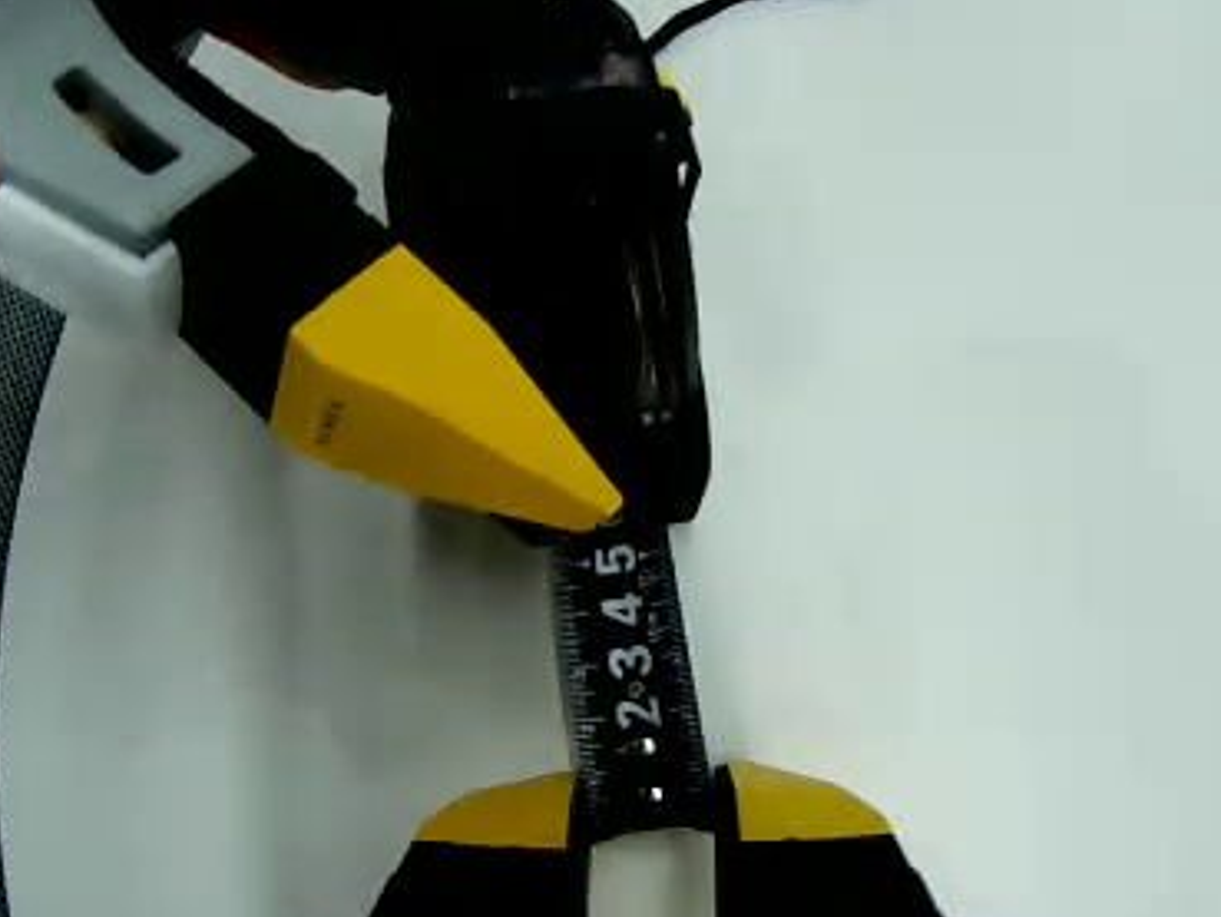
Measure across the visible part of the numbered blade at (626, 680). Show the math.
Actual size ~ 2.2 cm
Endpoints: (562, 692), (689, 670)
Size in pixels = sqrt((689 - 562)**2 + (692 - 670)**2) = 129 px
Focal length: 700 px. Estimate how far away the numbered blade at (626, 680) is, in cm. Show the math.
Distance = focal length * actual size / size in pixels = 700 * 2.2 / 129 = 11.9 cm
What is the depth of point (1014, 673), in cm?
12.6
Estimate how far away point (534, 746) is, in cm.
12.9
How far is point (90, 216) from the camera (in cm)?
6.3
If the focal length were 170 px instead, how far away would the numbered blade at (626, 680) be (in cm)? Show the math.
Distance = focal length * actual size / size in pixels = 170 * 2.2 / 129 = 2.9 cm
